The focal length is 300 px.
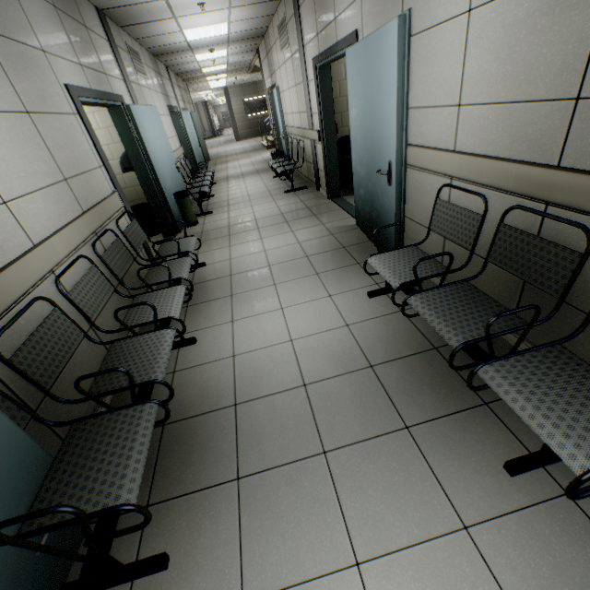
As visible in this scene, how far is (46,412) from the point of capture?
171 cm

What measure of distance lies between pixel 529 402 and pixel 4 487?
85.5 inches

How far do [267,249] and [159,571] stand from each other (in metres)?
3.46

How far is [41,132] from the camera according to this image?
2.33 meters

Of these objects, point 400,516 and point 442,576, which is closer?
point 442,576

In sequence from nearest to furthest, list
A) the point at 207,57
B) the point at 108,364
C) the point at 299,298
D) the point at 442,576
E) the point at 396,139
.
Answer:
1. the point at 442,576
2. the point at 108,364
3. the point at 396,139
4. the point at 299,298
5. the point at 207,57

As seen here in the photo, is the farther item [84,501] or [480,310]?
[480,310]

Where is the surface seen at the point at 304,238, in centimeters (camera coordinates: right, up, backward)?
(14, 83, -433)

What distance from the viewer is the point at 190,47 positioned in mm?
7660

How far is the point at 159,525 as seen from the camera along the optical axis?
1.51 meters

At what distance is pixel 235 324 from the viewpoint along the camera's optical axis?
2850 millimetres

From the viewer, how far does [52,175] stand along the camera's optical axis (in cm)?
231

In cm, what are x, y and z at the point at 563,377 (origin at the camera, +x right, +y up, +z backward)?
(119, -37, -131)

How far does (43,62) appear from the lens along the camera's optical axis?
2.60 m

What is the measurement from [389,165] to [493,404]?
2.09m

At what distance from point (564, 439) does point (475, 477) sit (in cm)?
51

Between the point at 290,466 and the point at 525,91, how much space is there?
2.40m

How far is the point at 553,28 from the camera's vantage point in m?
1.37

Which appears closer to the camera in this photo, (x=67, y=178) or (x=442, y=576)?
(x=442, y=576)

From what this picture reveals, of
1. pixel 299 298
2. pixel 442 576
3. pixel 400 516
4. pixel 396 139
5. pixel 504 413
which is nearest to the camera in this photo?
pixel 442 576

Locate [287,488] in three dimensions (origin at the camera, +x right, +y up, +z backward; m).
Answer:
(-0.04, -1.02, -1.55)

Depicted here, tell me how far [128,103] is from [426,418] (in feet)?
19.2

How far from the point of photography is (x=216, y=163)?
1319 centimetres
